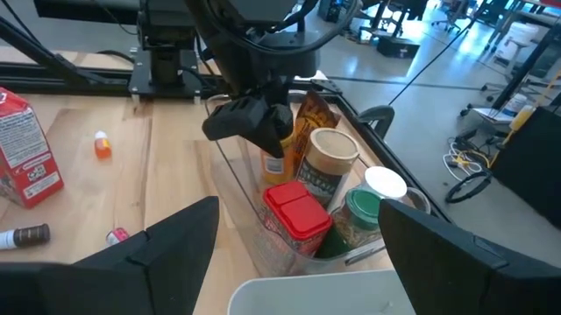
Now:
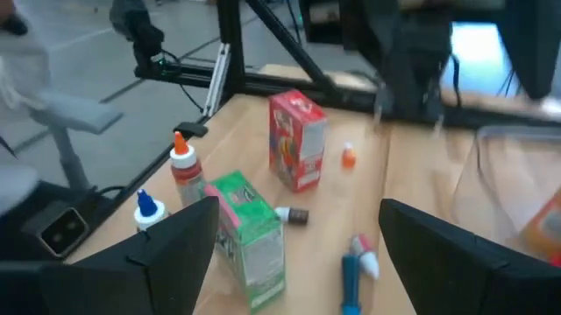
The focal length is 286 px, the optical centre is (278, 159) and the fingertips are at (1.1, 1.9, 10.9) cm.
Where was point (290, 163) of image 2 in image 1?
[3, 173]
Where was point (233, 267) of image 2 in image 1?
out of view
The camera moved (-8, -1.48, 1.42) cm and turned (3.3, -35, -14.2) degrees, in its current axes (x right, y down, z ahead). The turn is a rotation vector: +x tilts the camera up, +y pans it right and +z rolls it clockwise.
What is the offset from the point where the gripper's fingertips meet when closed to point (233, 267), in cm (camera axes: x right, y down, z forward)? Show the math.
In image 1: out of view, so can't triangulate
Depth ≈ 24.9 cm
Right of the camera = (x - centre x) · depth / focal length = (233 - 278) · 24.9 / 286 = -3.9 cm
Down from the camera = (y - centre y) · depth / focal length = (267 - 159) · 24.9 / 286 = 9.4 cm
From the fingertips = (right, down, depth) - fingertips = (-3.9, 9.4, 24.9) - (1.1, 1.9, 10.9) = (-5.0, 7.5, 14.0) cm
Between the fingers? no
